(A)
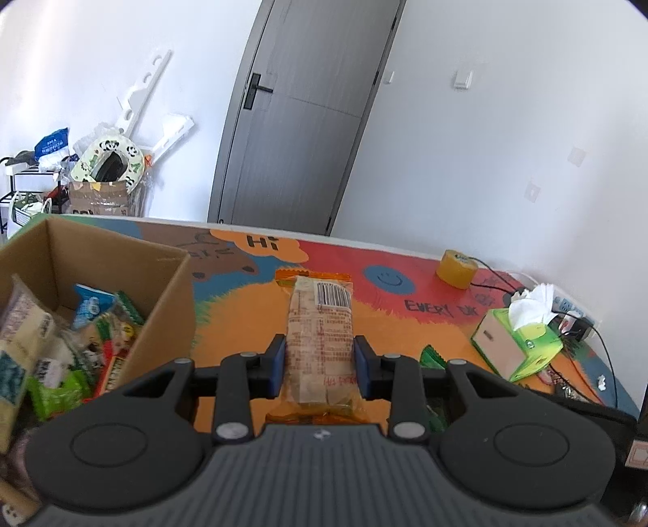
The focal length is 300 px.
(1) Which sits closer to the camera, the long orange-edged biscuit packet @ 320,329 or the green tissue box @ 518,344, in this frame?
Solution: the long orange-edged biscuit packet
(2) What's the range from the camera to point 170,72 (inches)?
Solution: 50.2 in
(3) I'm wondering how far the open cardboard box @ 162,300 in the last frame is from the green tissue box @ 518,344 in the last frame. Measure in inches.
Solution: 15.2 in
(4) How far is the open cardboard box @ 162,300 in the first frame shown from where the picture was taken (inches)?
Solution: 6.2 in
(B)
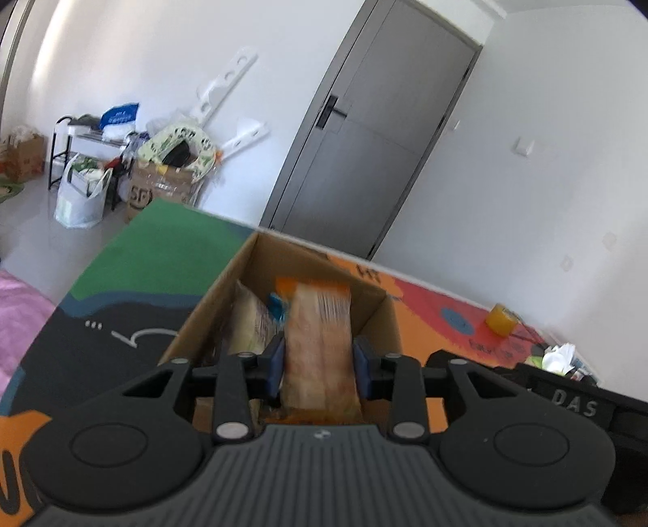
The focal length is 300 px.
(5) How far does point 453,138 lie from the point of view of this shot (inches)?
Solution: 64.3 in
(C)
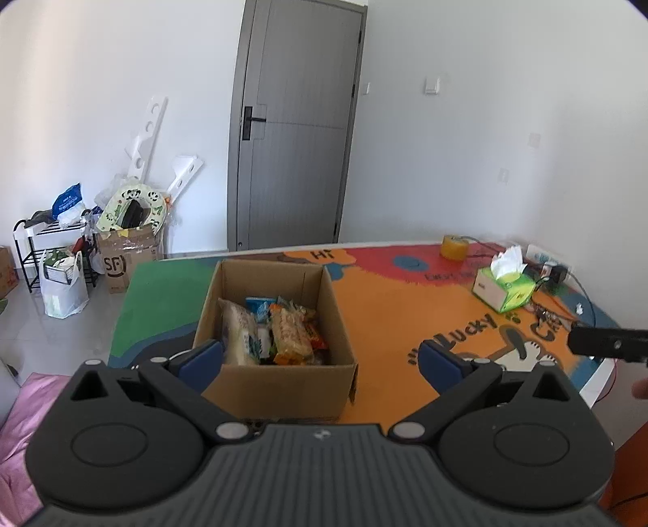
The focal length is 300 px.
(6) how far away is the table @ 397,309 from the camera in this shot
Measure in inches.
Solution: 21.2 in
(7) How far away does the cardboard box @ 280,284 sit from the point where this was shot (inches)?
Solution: 17.0 in
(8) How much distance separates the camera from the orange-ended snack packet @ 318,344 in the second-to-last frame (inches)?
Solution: 5.4 in
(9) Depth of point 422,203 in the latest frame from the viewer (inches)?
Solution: 56.8 in
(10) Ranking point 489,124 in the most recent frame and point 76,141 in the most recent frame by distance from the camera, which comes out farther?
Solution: point 76,141 in the most recent frame
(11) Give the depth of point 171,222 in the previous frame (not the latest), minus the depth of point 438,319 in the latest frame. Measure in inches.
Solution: -3.3 in
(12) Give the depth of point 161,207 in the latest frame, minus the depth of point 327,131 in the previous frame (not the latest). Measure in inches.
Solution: -9.7 in
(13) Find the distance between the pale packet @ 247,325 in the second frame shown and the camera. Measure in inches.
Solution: 8.8 in
